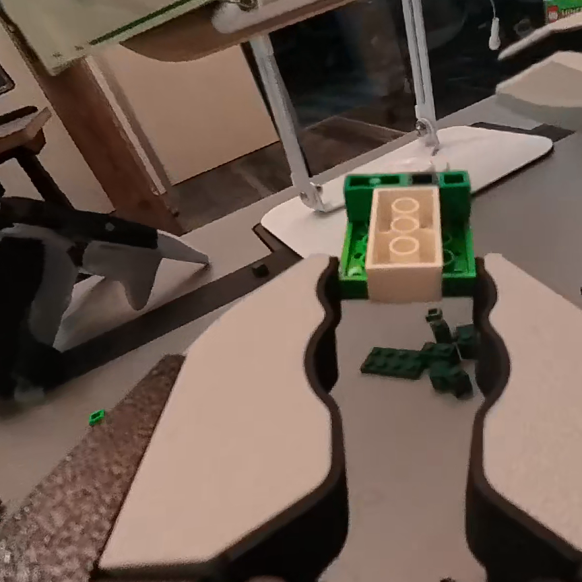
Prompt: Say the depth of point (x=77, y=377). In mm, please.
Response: 384

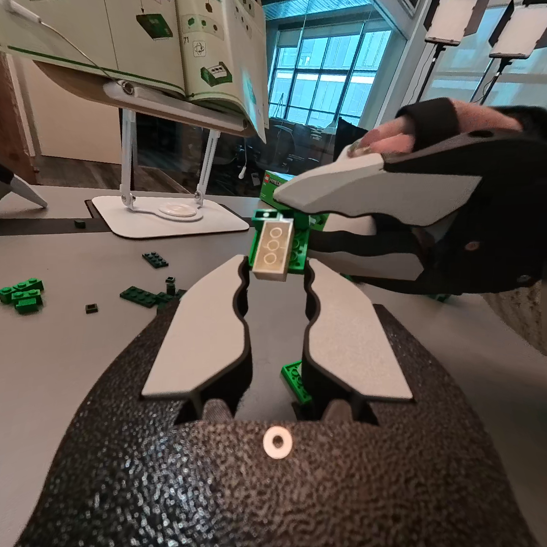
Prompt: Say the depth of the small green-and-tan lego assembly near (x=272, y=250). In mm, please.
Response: 122

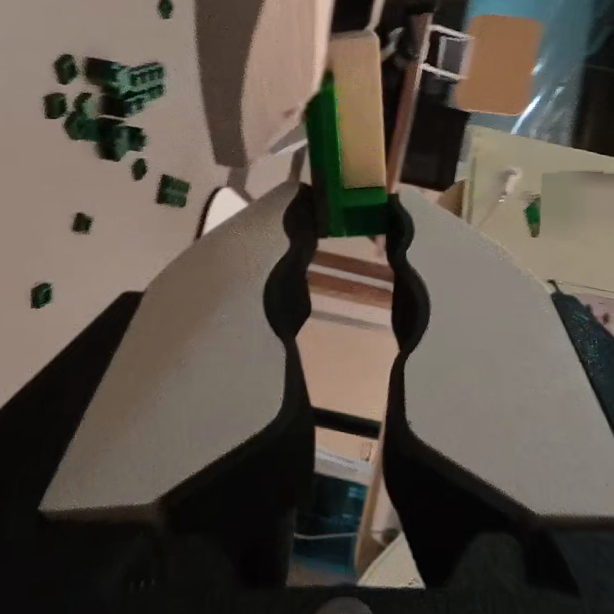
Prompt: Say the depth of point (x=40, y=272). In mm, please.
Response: 227

